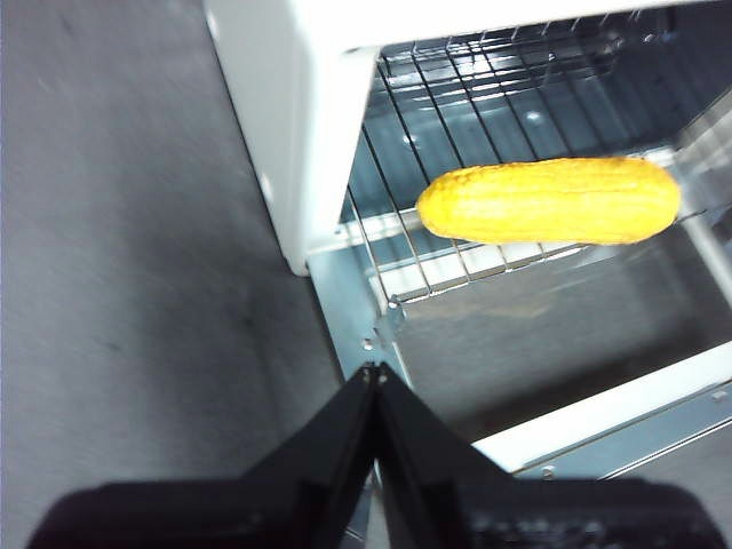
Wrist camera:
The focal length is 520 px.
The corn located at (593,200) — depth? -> 10.3in.
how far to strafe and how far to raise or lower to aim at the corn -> Right: 4.3in; up: 0.6in.
